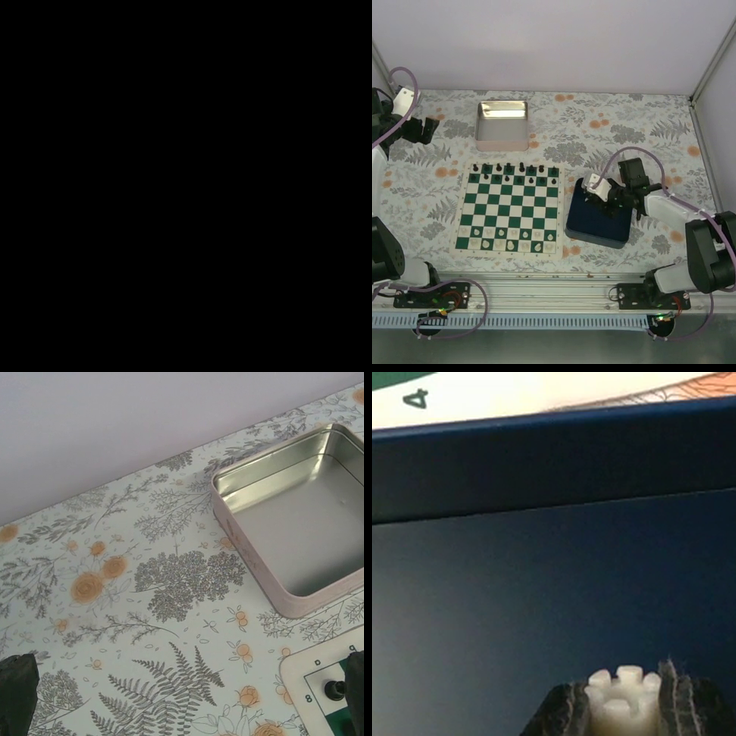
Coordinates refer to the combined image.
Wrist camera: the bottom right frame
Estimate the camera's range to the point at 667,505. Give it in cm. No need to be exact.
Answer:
15 cm or so.
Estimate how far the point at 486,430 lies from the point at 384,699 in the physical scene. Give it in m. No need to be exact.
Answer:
0.07 m or so.
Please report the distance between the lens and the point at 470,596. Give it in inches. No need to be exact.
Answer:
I'd estimate 6 in.
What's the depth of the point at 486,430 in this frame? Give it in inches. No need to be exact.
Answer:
About 4 in from the camera.
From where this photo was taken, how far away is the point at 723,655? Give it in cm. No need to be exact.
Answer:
Somewhere near 14 cm.
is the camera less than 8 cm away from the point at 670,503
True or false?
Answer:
false
